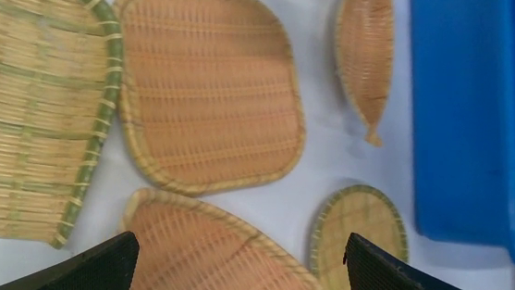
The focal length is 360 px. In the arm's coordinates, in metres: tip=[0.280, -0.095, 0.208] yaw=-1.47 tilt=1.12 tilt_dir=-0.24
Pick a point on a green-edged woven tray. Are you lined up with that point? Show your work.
Green-edged woven tray: pixel (42, 44)
Where the gripper would land if lowered straight down: (123, 241)
Offset right in the picture ≈ -0.071 m
Offset up in the picture ≈ 0.150 m
Picture right, in the arm's axes = (cos(yaw), sin(yaw)) = (cos(-1.47), sin(-1.47)) = (0.101, -0.995)
Picture up, in the arm's axes = (-sin(yaw), cos(yaw)) = (0.995, 0.101)
Move = offset right * picture right + offset up * picture up = -0.071 * (0.101, -0.995) + 0.150 * (0.995, 0.101) = (0.142, 0.086) m
Goal = tip + move = (0.280, -0.095) + (0.142, 0.086) = (0.422, -0.009) m
Distance to move = sqrt(0.142^2 + 0.086^2) = 0.166 m
Lined up (within 0.02 m)? 0.166 >= 0.02, so no
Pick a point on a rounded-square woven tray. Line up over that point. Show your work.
Rounded-square woven tray: pixel (212, 111)
Where the gripper would land if lowered straight down: (123, 241)
Offset right in the picture ≈ 0.078 m
Offset up in the picture ≈ 0.128 m
Picture right, in the arm's axes = (cos(yaw), sin(yaw)) = (cos(-1.47), sin(-1.47)) = (0.101, -0.995)
Picture up, in the arm's axes = (-sin(yaw), cos(yaw)) = (0.995, 0.101)
Move = offset right * picture right + offset up * picture up = 0.078 * (0.101, -0.995) + 0.128 * (0.995, 0.101) = (0.135, -0.065) m
Goal = tip + move = (0.280, -0.095) + (0.135, -0.065) = (0.415, -0.160) m
Distance to move = sqrt(0.135^2 + (-0.065)^2) = 0.150 m
Lined up before moving (within 0.02 m)? 0.150 >= 0.02, so no
